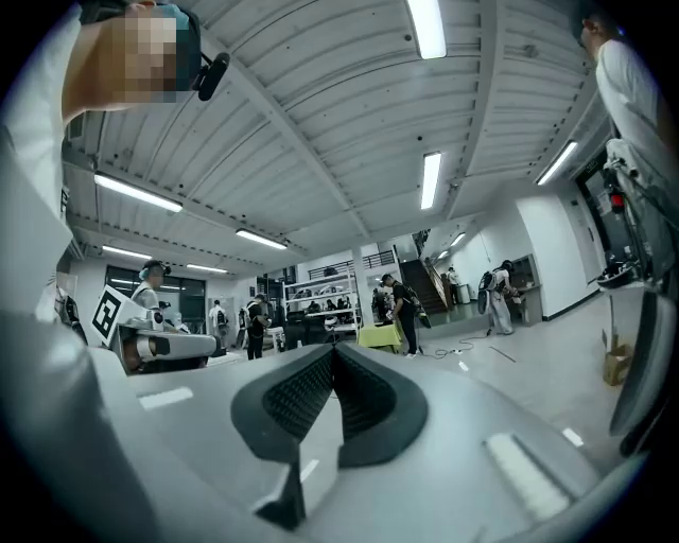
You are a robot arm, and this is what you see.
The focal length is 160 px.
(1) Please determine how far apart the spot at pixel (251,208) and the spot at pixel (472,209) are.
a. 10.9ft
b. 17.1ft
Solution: b
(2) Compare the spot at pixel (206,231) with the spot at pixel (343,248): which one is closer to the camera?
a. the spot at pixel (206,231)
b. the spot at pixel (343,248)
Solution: a
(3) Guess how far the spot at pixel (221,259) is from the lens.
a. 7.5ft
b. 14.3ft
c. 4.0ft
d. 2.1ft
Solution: b
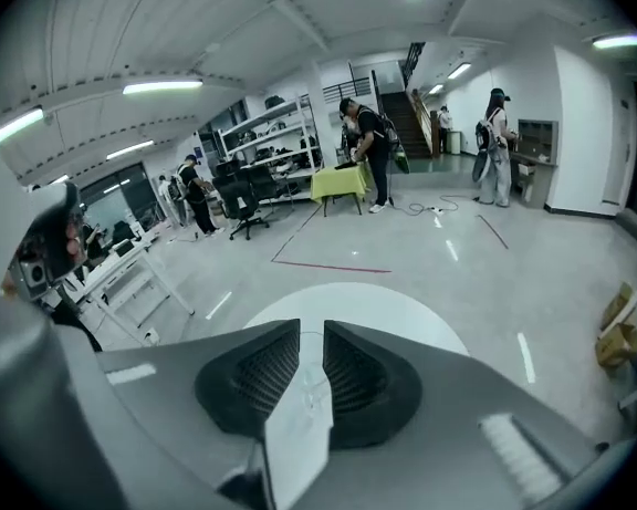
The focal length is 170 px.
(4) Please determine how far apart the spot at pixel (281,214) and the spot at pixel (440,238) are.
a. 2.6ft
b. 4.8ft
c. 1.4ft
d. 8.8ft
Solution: d
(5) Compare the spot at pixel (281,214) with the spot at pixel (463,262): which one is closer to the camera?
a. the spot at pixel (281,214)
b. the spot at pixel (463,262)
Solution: b
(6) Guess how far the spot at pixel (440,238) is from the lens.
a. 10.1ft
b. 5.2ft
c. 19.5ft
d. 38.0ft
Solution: b
